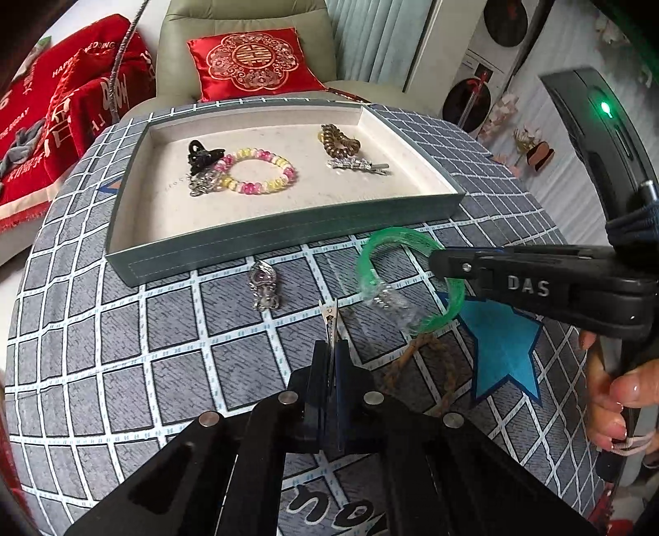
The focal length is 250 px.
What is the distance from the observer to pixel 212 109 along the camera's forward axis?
0.22 metres

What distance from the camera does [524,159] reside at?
1428 mm

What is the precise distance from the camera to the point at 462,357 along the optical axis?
0.15 metres

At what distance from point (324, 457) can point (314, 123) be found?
357 mm

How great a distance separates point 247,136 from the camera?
9.82 inches

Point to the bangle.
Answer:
(367, 256)

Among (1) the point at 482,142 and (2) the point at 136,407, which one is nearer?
(2) the point at 136,407

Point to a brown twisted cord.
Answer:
(416, 351)

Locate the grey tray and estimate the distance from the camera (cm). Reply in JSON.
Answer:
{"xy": [288, 233], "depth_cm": 16.0}

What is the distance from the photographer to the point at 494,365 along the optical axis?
15.5 cm

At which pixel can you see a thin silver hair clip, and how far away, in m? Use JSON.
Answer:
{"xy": [330, 318], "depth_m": 0.150}

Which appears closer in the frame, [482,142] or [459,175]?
[459,175]

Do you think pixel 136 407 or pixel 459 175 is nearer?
pixel 136 407

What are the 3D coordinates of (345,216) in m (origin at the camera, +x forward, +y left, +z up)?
(0.168, -0.009, 0.044)

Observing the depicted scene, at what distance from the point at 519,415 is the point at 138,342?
0.872 feet

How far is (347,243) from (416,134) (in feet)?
1.04

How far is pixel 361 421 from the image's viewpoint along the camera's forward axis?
67 millimetres

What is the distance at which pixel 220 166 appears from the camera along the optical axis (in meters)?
0.20

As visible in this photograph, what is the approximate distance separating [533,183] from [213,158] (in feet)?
7.43

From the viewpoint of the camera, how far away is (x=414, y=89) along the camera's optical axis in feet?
2.77

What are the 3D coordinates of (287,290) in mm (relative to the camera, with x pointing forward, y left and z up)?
(156, 28, -5)
